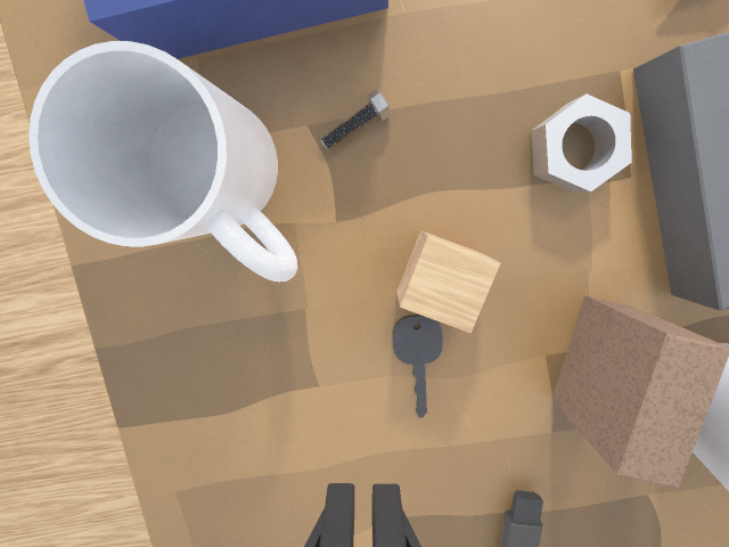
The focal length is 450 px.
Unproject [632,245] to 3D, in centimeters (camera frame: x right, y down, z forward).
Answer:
(14.1, -1.5, 23.9)

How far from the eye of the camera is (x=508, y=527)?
25.5 cm

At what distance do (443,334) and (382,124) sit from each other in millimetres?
116

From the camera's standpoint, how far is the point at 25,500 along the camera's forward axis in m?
0.958

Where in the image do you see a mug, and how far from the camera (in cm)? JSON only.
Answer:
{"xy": [155, 155], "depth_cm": 23.3}

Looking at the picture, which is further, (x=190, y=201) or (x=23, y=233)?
(x=23, y=233)

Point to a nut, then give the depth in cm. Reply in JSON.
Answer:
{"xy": [605, 138], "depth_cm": 21.9}

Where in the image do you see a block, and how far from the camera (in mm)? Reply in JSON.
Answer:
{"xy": [447, 282], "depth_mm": 208}

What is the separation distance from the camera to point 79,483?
37.35 inches

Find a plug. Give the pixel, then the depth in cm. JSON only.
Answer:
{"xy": [523, 521], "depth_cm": 25.4}

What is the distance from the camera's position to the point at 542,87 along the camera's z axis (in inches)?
8.93

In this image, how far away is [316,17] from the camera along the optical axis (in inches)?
8.48

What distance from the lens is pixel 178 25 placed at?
194mm

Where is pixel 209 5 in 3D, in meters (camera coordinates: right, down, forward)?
(-0.062, -0.107, 0.182)

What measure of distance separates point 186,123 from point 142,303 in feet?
0.328

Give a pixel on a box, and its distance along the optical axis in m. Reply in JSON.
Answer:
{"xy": [638, 389], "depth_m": 0.183}

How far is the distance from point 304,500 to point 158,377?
111 mm

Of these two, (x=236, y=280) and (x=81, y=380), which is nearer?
(x=236, y=280)

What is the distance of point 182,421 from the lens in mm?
261

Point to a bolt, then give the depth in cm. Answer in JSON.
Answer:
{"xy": [360, 117], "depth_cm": 22.3}

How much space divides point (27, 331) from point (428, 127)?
0.982 meters

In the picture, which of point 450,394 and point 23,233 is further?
point 23,233

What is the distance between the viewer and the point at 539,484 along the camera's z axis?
0.860 feet
